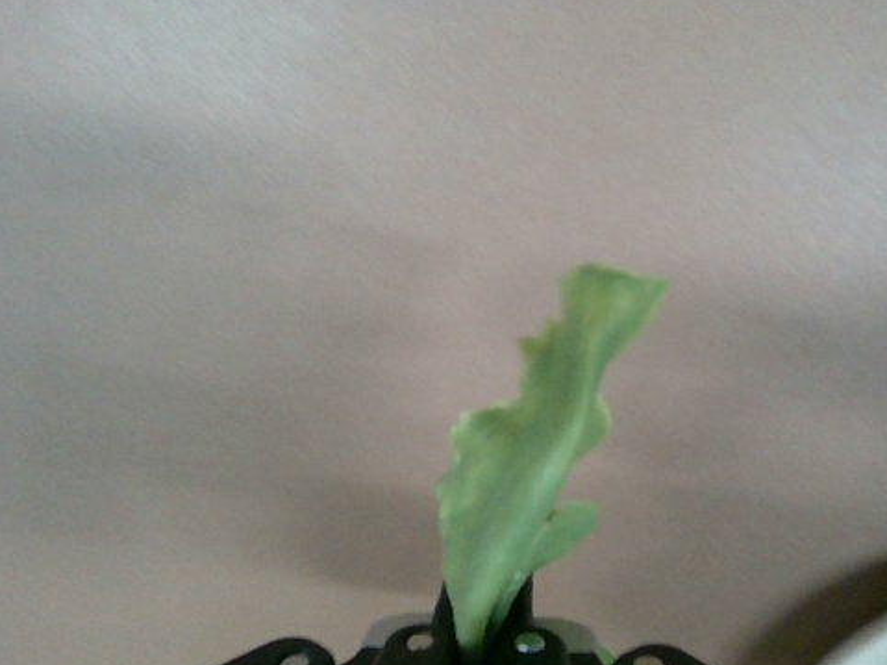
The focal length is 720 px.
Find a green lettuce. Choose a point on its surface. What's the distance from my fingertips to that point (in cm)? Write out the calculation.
Where the fingertips would meet: pixel (492, 610), depth ≈ 16.4 cm
Green lettuce: pixel (517, 451), depth ≈ 13.0 cm
Ahead = object depth − fingertip depth = 13.0 − 16.4 = -3.4 cm
Right of the fingertips ≈ 0.7 cm
Down from the fingertips ≈ -4.2 cm
Distance = √(ahead² + right² + down²) = √((-3.4)² + 0.7² + (-4.2)²) = 5.4 cm
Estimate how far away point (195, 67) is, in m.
0.219
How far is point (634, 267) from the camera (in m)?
0.232
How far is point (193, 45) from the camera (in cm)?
21.7
